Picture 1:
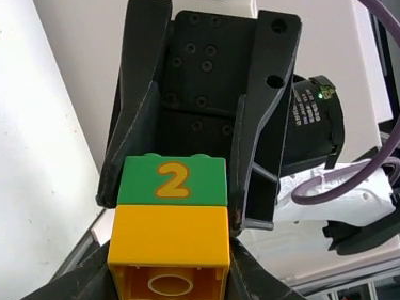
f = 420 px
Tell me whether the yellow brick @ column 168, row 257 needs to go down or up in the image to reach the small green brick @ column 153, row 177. up
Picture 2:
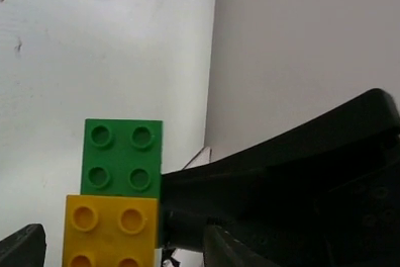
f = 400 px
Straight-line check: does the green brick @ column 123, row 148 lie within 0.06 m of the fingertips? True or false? true
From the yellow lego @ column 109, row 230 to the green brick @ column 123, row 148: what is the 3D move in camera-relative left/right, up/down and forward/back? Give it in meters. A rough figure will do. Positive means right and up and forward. [0.00, 0.03, 0.02]
